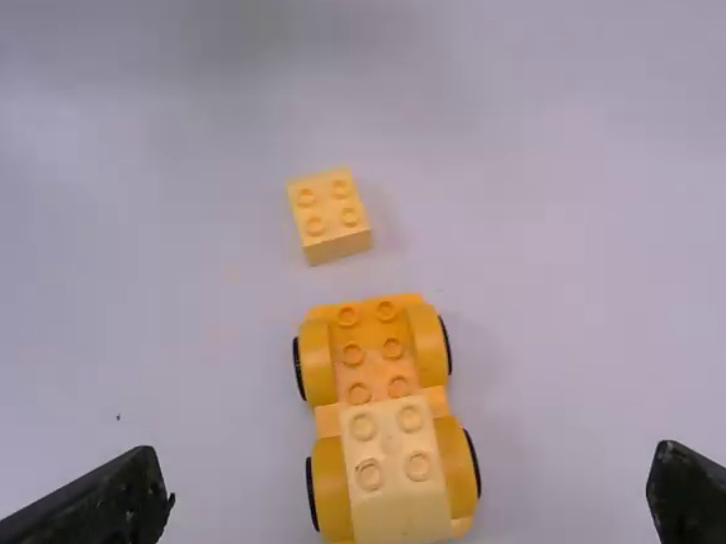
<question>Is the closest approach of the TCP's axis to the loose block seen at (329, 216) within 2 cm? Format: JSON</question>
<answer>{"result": false}</answer>
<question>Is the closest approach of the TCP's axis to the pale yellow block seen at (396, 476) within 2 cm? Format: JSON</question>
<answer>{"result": false}</answer>
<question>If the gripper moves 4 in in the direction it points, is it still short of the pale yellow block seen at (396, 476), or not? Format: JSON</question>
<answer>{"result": false}</answer>
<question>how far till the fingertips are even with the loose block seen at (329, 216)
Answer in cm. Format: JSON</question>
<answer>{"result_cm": 14.7}</answer>
